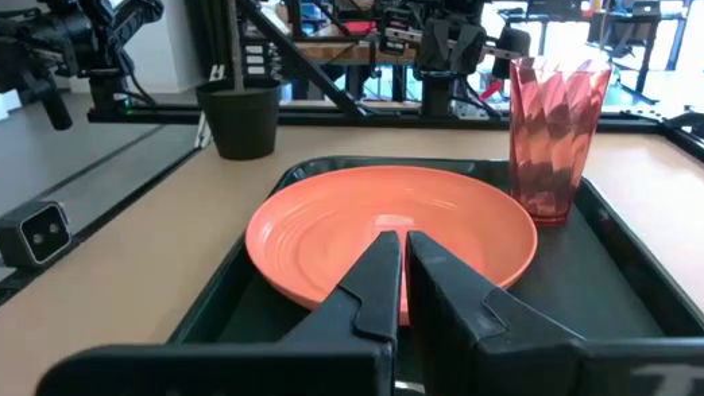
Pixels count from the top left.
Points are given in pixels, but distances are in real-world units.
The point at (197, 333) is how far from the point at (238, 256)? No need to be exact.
About 8 cm apart.
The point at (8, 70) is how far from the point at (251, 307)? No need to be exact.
About 49 cm apart.
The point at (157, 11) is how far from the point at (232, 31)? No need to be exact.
About 27 cm apart.
